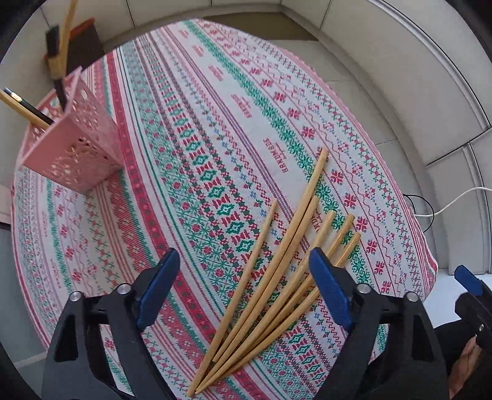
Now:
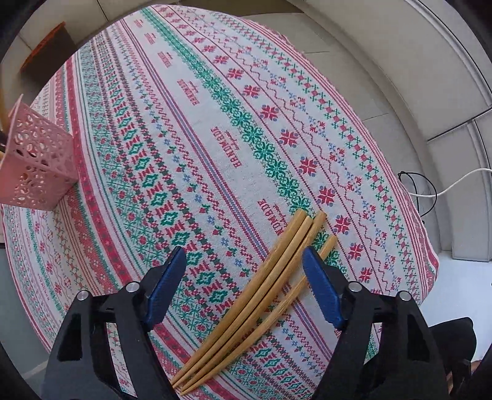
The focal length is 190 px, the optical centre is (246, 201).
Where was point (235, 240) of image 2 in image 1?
[282, 231]
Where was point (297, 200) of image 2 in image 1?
[329, 202]
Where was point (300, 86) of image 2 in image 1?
[330, 114]
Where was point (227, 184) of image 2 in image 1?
[277, 185]
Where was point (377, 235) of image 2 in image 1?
[387, 235]
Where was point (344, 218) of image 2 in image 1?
[363, 219]
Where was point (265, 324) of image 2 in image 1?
[300, 308]
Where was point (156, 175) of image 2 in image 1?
[214, 171]
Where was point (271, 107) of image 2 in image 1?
[309, 128]
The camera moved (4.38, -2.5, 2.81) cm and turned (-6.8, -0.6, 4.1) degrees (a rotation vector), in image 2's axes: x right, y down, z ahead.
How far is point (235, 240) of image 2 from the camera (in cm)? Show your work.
In image 1: (282, 231)
Lens distortion: small
With the camera's turn undone = (282, 231) rotated by (6.8, 0.6, -4.1) degrees = (285, 206)
Shift in x = 285 - 235 = 50 px
Pixels from centre = 285 - 246 = 39 px
Depth = (focal length * move right - pixels from centre * move ahead) / shift = (190 * 4.38 - 39 * 2.81) / 50 = (832.2 - 109.59) / 50 = 722.61 / 50 = 14.5 cm
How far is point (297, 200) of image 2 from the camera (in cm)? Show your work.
In image 1: (329, 202)
Lens distortion: too large to triangulate
Depth: about 14.7 cm
